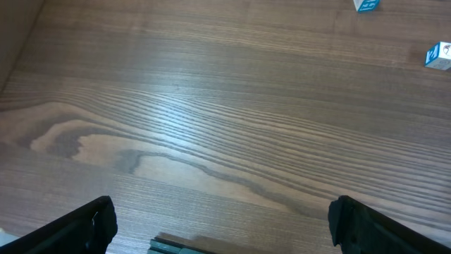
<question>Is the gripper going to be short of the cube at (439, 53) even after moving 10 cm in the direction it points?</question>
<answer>yes</answer>
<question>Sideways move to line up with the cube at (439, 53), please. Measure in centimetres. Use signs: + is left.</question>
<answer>-32.7</answer>
